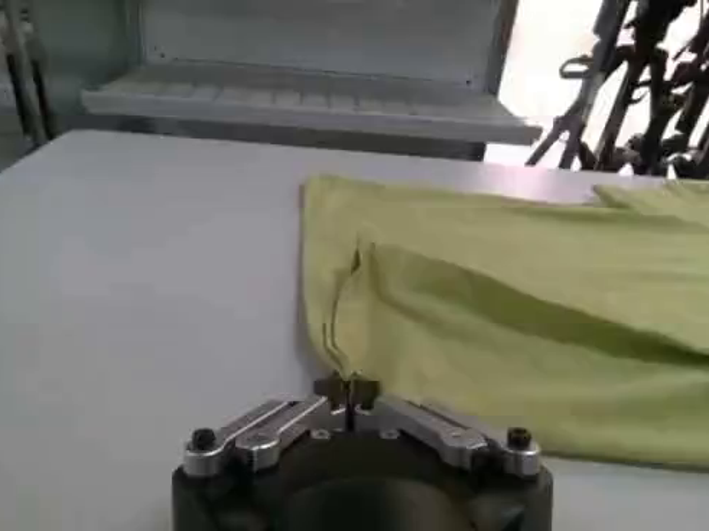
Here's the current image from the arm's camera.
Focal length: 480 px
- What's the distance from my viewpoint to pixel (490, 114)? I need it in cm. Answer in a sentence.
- From the viewpoint of this photo, pixel (490, 114) is 103.2 centimetres away.
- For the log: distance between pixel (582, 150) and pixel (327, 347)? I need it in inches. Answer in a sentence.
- The Euclidean distance from pixel (582, 150) to pixel (327, 347) measures 48.3 inches.
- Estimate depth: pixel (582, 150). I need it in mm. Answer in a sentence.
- Pixel (582, 150) has a depth from the camera of 1265 millimetres.
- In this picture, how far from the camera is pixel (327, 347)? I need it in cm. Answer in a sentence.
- The camera sees pixel (327, 347) at a depth of 24.6 centimetres.
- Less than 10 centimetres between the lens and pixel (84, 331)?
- No
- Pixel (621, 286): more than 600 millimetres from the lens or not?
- No
